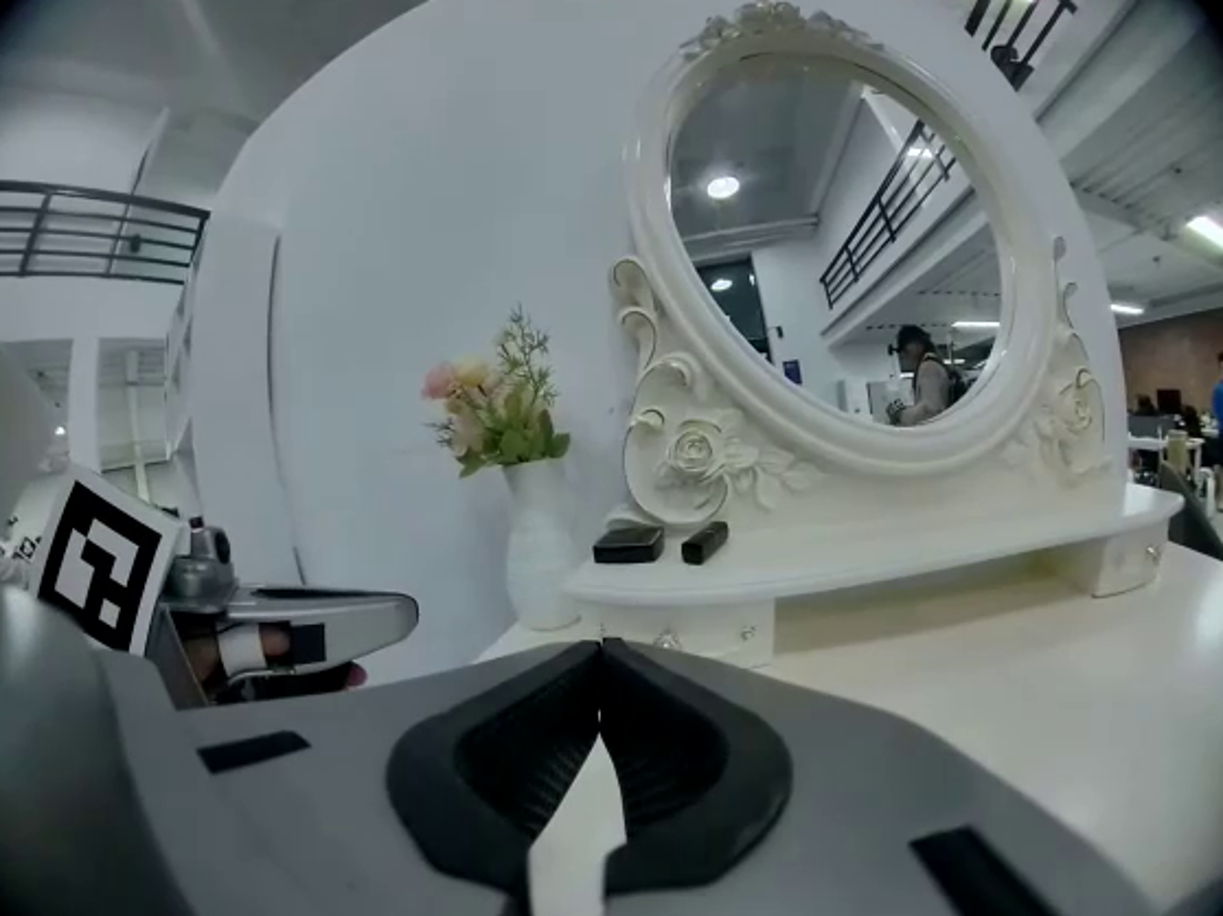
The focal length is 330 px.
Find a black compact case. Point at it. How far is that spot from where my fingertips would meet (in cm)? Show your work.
Where the fingertips would meet: pixel (582, 631), depth ≈ 10.7 cm
Black compact case: pixel (627, 544), depth ≈ 31.4 cm
Forward = object depth - fingertip depth = 31.4 - 10.7 = 20.7 cm
Right of the fingertips ≈ 3.1 cm
Down from the fingertips ≈ 1.3 cm
Total distance = sqrt(forward^2 + right^2 + down^2) = sqrt(20.7^2 + 3.1^2 + 1.3^2) = 21.0 cm
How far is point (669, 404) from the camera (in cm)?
35.3
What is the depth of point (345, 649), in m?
0.133
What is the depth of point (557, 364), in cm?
42.8
